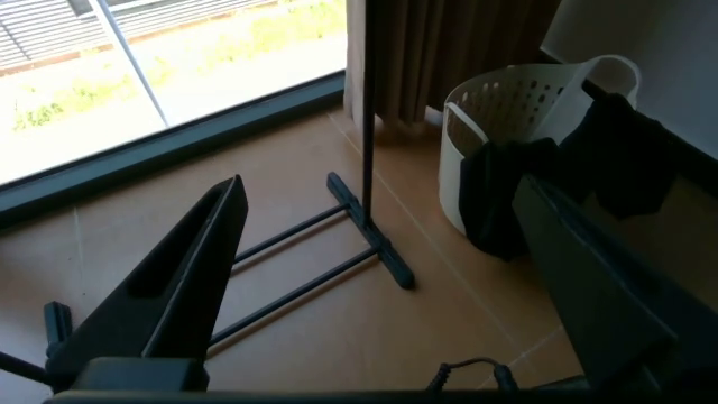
Q1. Find the depth of point (x=675, y=54). (Unit: centimeters) Digits only.
A1. 104.5

Q2. Point (x=237, y=23) is how far from the camera, in centimeters? Digits only.
A2. 104.4

Q3. Now find how far point (x=237, y=23) is from point (x=237, y=126). (Unit: centimeters) Digits only.
A3. 30.4

Q4. What's the range from the camera to point (x=116, y=143), in centimeters? Digits only.
A4. 111.5

Q5. In this picture, how far from the camera is point (x=140, y=71), in centimeters? Digits only.
A5. 101.3

Q6. What is the distance between point (x=140, y=71) and point (x=675, y=54), measured point to point, in centimeters? Digits only.
A6. 151.7

Q7. Please determine how far apart point (x=270, y=194) and point (x=83, y=220) are. (Unit: centimeters) Digits only.
A7. 53.9

